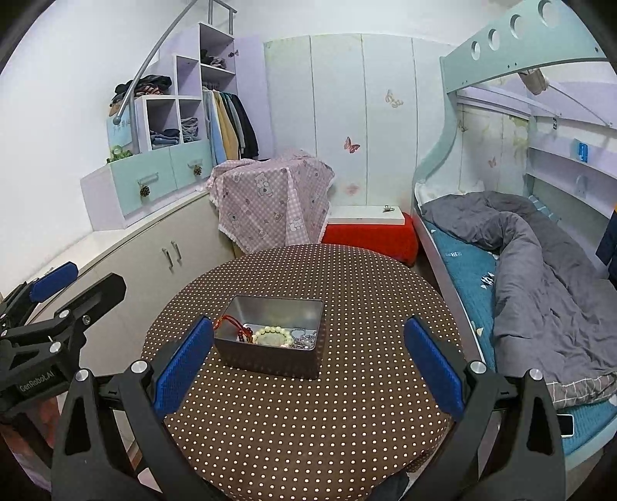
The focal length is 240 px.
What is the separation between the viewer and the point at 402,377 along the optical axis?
0.270 metres

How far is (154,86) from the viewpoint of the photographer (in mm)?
795

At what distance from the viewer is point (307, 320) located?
0.358 meters

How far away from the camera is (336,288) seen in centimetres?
46.1

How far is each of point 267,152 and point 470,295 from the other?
1.644 metres

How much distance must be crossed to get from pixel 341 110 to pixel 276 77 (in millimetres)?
578

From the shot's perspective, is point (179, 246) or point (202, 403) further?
point (179, 246)

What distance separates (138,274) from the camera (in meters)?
0.760

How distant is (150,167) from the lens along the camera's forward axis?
87.1 cm

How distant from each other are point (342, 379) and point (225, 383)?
0.162 meters

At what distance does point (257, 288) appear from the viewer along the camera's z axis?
484 millimetres

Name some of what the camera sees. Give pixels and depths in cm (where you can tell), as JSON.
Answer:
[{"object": "pale green bead bracelet", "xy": [274, 335]}, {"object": "grey quilt", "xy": [540, 277]}, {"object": "silver chain", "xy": [304, 338]}, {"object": "round brown polka-dot table", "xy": [327, 423], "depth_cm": 22.6}, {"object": "grey metal tin", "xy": [270, 356], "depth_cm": 27.4}]

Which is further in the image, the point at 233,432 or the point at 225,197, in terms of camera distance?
the point at 225,197

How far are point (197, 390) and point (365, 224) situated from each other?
150.6cm

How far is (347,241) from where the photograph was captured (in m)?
1.660

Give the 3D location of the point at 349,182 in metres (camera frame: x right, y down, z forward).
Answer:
(0.329, -0.540, 1.809)

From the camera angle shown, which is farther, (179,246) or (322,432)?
(179,246)

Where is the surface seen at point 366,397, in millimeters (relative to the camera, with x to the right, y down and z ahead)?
(74, 184, 253)
